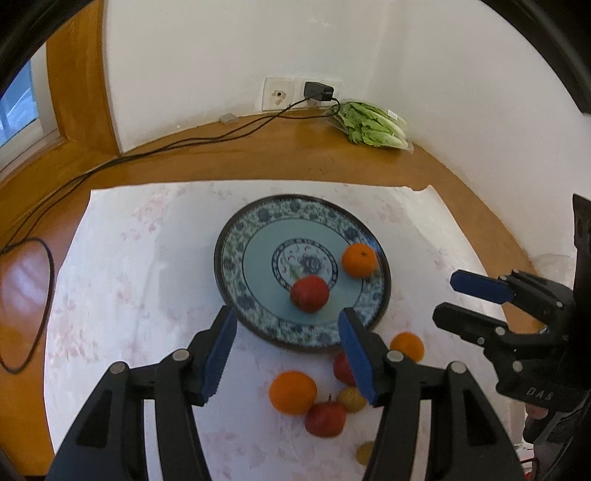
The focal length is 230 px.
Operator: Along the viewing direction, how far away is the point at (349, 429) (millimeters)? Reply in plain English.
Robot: The estimated depth of the point at (349, 429) from the camera is 142 mm.
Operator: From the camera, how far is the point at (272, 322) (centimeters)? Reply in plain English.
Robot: The distance from the camera to the point at (272, 322) is 18.2 cm.
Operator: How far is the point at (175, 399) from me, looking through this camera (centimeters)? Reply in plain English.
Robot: The depth of the point at (175, 399) is 5.3 cm.
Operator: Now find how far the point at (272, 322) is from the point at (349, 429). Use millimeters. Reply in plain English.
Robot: In the real scene, the point at (349, 429) and the point at (272, 322) are separated by 118 mm, point to point.
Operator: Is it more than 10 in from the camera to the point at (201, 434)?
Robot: No.
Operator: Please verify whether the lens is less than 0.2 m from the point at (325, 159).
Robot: No.
